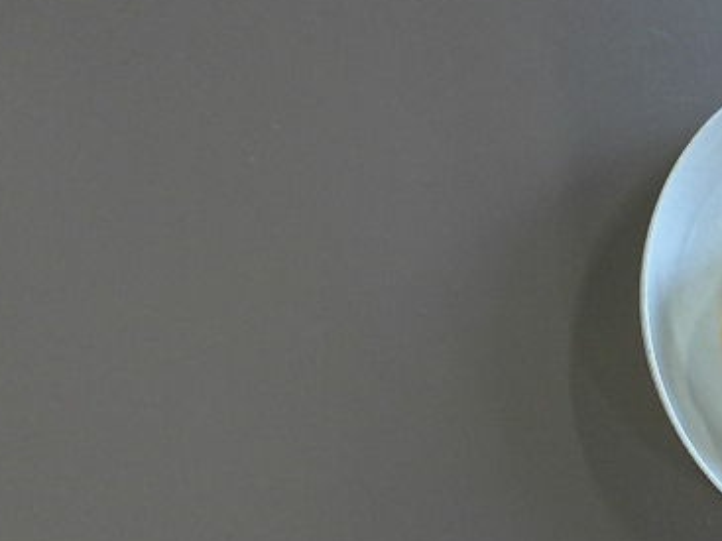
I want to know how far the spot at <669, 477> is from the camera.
~35.2 centimetres
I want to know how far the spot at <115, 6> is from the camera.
~35.5 centimetres
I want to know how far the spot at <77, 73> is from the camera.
~35.0 centimetres
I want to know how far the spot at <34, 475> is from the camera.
~33.2 centimetres
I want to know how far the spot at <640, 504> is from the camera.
~35.0 centimetres
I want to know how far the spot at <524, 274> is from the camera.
~35.7 centimetres
